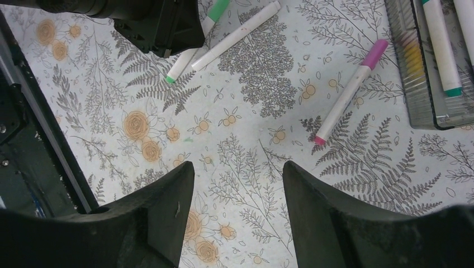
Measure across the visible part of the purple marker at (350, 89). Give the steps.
Physical size: about 12.3 cm
Edges: (316, 143), (383, 40)
Size in pixels = sqrt((383 - 316)^2 + (143 - 40)^2) = 123 px
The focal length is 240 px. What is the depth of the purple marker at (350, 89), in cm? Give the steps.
Distance from the camera = focal length * physical size / size in pixels = 240 * 12.3 / 123 = 24.0 cm
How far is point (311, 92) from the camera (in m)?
0.268
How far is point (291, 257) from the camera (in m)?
0.275
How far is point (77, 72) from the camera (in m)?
0.350
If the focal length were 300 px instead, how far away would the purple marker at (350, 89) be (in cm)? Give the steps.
Distance from the camera = focal length * physical size / size in pixels = 300 * 12.3 / 123 = 30.0 cm
